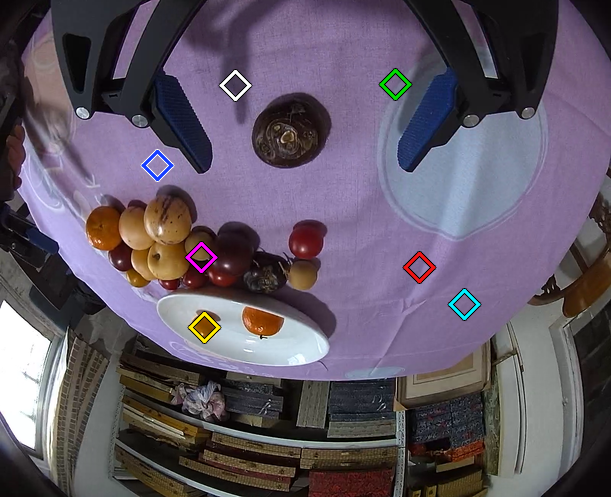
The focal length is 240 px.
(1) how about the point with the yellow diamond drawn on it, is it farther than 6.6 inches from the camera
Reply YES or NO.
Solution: YES
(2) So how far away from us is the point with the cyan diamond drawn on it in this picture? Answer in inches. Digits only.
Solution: 10.6
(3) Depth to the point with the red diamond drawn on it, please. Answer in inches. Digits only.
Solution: 8.6
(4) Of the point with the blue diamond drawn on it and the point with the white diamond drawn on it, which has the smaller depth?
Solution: point with the white diamond drawn on it
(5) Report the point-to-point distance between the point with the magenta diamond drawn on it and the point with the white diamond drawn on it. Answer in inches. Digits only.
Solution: 5.8
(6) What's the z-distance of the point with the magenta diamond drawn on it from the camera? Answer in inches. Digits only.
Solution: 7.9
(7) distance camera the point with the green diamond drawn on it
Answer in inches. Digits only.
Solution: 4.3
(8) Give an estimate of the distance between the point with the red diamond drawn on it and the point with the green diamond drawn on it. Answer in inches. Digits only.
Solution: 6.9
